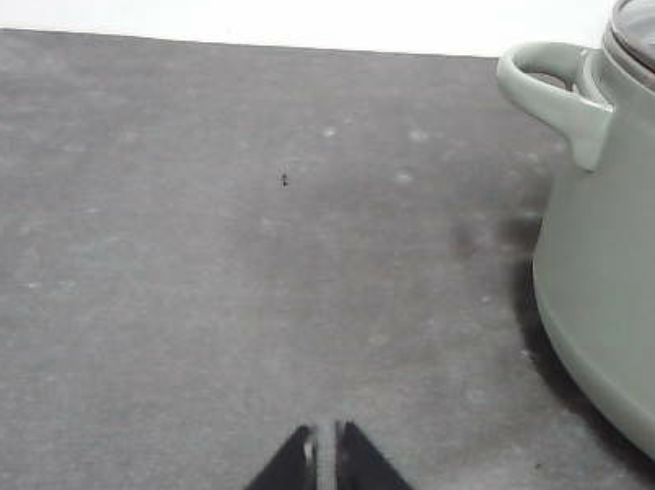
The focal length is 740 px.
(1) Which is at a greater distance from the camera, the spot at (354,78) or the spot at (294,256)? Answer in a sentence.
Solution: Of the spot at (354,78) and the spot at (294,256), the one farther from the camera is the spot at (354,78).
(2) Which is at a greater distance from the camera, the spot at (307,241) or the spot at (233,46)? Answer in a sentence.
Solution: Of the spot at (307,241) and the spot at (233,46), the one farther from the camera is the spot at (233,46).
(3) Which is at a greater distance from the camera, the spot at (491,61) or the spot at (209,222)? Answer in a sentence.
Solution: Of the spot at (491,61) and the spot at (209,222), the one farther from the camera is the spot at (491,61).
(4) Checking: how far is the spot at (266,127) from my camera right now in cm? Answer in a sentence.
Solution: By my estimate, the spot at (266,127) is 55.0 cm from the camera.
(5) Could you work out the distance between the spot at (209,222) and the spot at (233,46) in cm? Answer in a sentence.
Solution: The distance from the spot at (209,222) to the spot at (233,46) is 34.4 cm.
